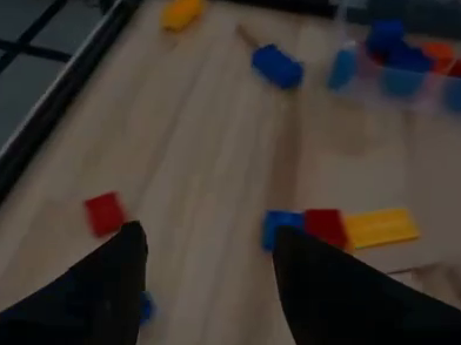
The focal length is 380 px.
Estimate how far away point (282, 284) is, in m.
0.098
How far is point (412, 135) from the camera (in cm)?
43.0
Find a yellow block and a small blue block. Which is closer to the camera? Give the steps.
Yellow block: at (382, 227), depth ≈ 33.9 cm
Small blue block: at (278, 67), depth ≈ 47.5 cm
Comparison: 33.9 < 47.5
Closer: yellow block
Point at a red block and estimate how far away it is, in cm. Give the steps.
Position in the image: (105, 212)
Opposite edges: (88, 220), (121, 208)
Size in pixels = sqrt((121 - 88)^2 + (220 - 208)^2) = 35 px
Real size ≈ 3.2 cm
Distance from the camera = focal length * real size / size in pixels = 380 * 3.2 / 35 = 34.7 cm
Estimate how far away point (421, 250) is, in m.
0.329
